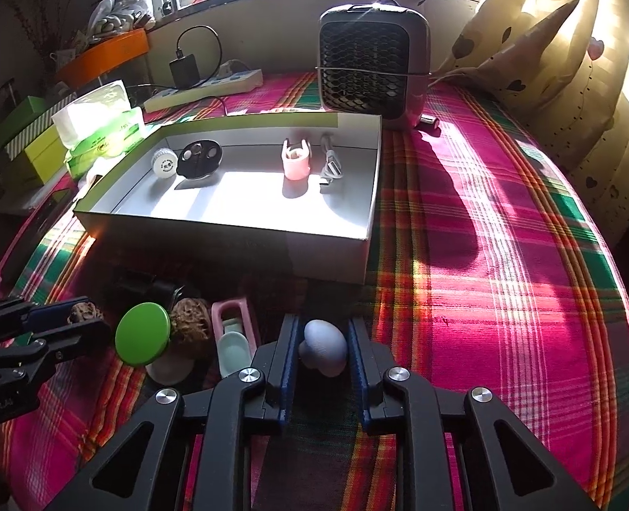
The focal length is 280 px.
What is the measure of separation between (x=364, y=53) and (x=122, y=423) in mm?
332

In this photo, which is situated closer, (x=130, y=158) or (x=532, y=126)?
(x=130, y=158)

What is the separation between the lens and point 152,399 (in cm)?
6.3

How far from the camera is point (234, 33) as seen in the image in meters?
0.454

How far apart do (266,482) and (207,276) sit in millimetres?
120

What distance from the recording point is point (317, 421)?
104mm

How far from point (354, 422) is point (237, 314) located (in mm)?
72

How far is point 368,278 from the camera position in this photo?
0.489ft

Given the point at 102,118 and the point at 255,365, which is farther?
the point at 102,118

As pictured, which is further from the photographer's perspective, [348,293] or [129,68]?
[129,68]

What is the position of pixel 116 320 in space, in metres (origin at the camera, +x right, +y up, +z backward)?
(-0.130, -0.043, -0.142)

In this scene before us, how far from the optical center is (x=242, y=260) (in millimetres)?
152

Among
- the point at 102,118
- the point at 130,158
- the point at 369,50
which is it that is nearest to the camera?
the point at 369,50

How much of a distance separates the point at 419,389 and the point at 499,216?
6.45 inches

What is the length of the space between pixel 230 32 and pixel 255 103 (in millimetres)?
323

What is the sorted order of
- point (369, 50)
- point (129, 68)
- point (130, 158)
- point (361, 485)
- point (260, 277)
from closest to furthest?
point (361, 485) → point (260, 277) → point (369, 50) → point (130, 158) → point (129, 68)

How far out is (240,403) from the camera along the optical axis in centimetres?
6.7

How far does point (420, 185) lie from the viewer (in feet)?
0.650

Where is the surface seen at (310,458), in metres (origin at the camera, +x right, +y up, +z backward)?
(-0.002, -0.086, -0.093)

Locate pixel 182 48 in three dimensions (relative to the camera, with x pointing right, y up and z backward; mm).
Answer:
(-335, 519, -485)

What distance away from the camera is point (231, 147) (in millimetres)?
259

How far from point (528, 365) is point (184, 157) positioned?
0.996 feet

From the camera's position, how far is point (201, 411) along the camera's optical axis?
0.067 metres
